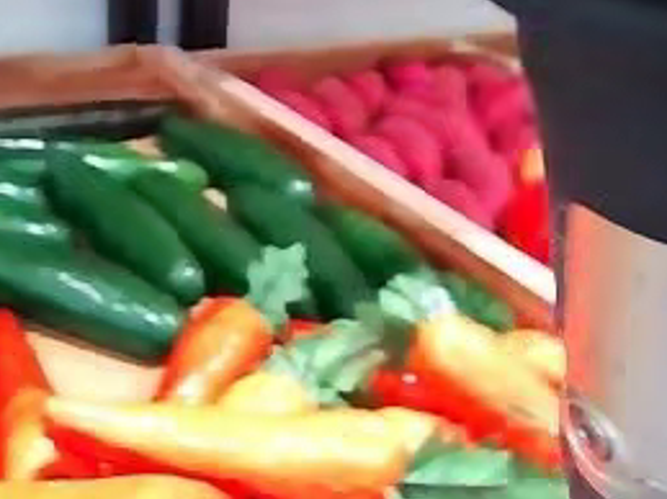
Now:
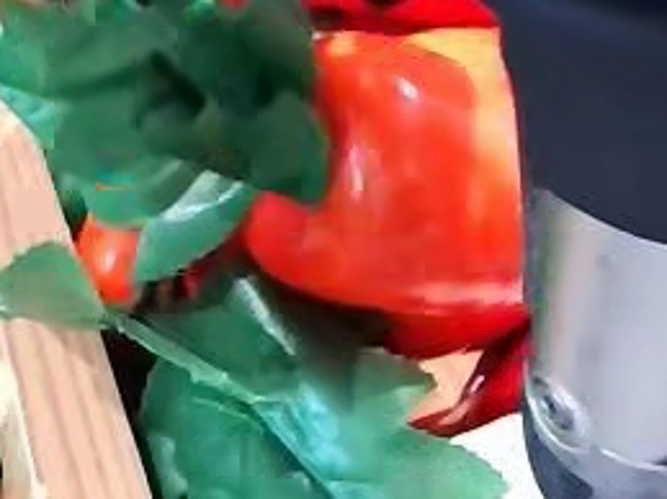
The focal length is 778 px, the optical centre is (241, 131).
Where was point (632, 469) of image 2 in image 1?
on the gripper
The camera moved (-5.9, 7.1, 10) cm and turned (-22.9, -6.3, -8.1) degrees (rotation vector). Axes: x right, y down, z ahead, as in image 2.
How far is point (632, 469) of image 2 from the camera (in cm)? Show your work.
Same point in image 1: it moves with the camera, so can't triangulate
Depth by eye ≈ 8.8 cm
